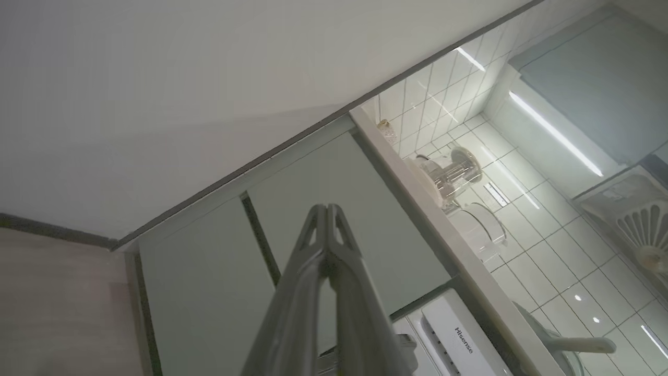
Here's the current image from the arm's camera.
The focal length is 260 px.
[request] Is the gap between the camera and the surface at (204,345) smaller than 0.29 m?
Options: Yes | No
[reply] No
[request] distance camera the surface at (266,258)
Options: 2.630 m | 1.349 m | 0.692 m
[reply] 0.692 m
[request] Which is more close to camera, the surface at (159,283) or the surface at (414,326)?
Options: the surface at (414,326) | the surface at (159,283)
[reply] the surface at (414,326)
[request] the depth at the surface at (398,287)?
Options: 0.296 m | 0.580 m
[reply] 0.580 m
